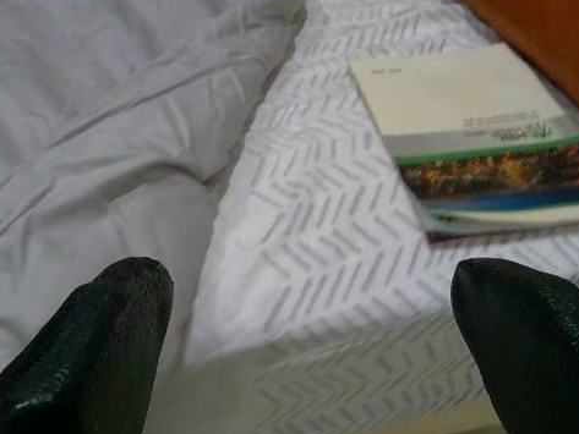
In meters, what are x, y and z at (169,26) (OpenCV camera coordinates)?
(-0.148, -0.234, 0.619)

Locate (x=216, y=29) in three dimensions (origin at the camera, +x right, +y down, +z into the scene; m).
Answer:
(-0.080, -0.202, 0.545)

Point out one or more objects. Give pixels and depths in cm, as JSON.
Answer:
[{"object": "book", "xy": [481, 139], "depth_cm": 49.9}]

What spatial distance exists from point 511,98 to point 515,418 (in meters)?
0.532

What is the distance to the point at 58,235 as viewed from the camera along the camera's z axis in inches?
13.11

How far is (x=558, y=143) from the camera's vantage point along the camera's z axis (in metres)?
0.492

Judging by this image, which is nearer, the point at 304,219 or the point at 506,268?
the point at 506,268

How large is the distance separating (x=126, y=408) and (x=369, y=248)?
0.347 m

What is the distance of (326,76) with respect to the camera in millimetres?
586

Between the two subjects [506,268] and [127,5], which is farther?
[127,5]

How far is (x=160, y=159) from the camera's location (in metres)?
0.378

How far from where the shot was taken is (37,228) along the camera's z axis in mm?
332

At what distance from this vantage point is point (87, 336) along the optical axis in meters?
0.067

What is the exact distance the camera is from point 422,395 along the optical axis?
18.58 inches

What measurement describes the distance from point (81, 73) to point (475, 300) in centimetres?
55.0

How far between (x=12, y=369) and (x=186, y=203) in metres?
0.329

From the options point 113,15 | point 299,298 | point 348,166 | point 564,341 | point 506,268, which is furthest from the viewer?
point 113,15

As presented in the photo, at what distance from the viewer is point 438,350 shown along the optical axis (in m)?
0.423
